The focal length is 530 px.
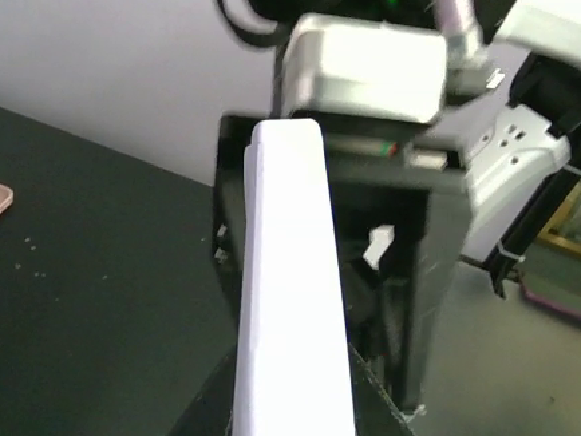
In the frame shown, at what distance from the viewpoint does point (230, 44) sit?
707mm

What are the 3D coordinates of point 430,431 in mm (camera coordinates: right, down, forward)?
(145, 221, 557)

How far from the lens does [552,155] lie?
42.9cm

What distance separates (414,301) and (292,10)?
0.130 metres

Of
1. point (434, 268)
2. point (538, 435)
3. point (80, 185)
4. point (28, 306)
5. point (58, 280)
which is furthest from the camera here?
point (80, 185)

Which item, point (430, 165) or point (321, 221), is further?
point (430, 165)

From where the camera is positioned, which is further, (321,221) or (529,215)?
(529,215)

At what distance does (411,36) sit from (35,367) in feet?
1.465

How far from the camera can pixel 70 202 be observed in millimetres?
635

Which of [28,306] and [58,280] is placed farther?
[58,280]

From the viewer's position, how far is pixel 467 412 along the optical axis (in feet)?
1.944

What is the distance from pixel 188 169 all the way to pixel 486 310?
48.9 centimetres

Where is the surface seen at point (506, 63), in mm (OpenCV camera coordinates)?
(277, -198, 661)

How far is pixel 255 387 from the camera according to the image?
0.202 ft

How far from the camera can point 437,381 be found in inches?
24.12

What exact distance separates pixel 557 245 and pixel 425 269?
299.2 cm

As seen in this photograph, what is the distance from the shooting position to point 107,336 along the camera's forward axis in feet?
1.680

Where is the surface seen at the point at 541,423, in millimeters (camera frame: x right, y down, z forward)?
(289, 236, 615)

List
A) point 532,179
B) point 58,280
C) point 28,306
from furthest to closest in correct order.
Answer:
1. point 58,280
2. point 28,306
3. point 532,179

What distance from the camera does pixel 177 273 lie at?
608 millimetres

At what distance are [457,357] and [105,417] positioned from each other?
1.364 feet

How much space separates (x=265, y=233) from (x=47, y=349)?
470 millimetres

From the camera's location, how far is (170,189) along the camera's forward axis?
725 mm
